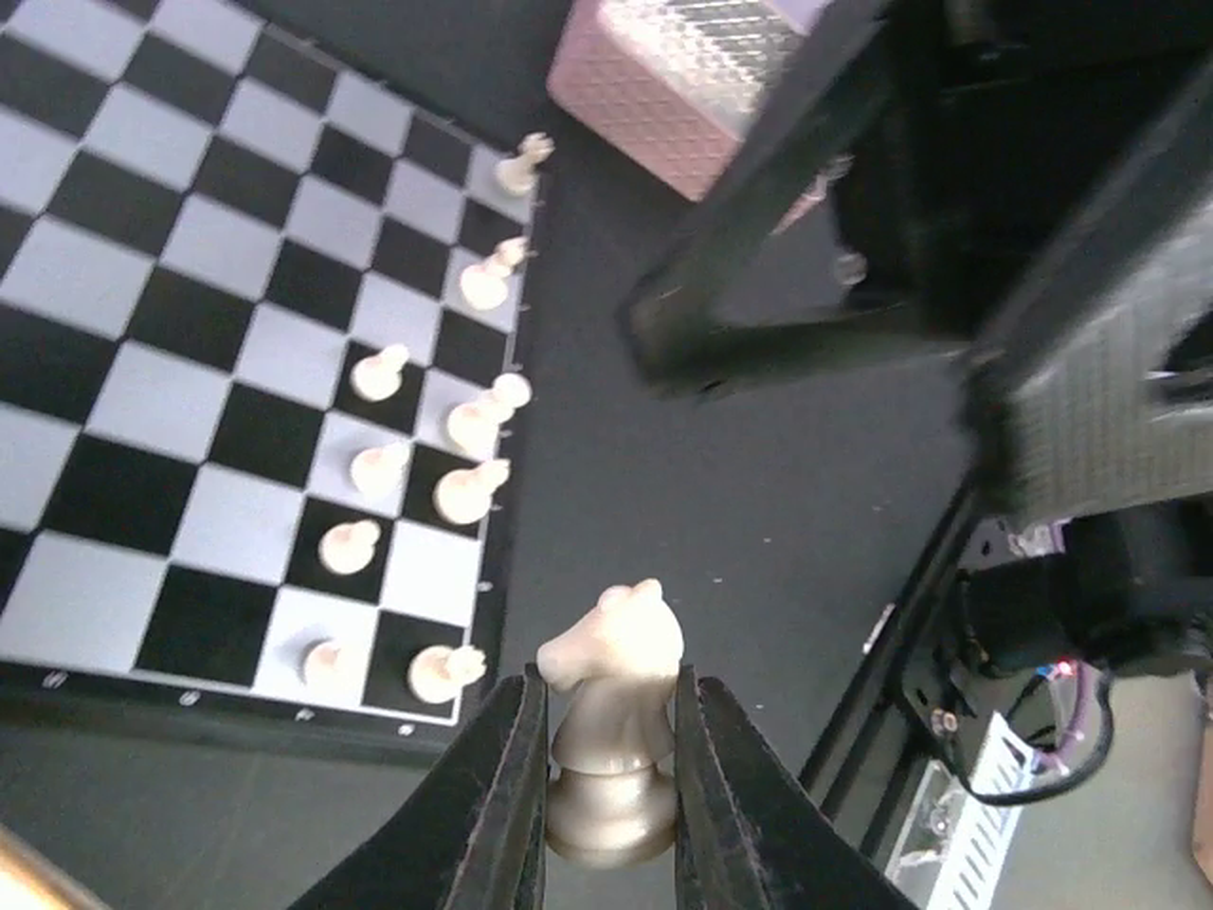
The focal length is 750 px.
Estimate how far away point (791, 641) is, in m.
0.371
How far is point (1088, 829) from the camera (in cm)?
47.2
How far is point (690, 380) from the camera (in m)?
0.107
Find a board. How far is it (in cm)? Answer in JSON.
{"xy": [234, 218], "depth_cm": 26.1}
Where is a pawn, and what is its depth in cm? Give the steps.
Position in the image: (444, 672)
Edges: (429, 648), (461, 690)
Span in the image = √((461 - 429)² + (690 - 648)²) = 53 px
True span ≈ 1.7 cm
Distance from the camera = focal length · true span / span in the image = 750 · 1.7 / 53 = 24.1 cm
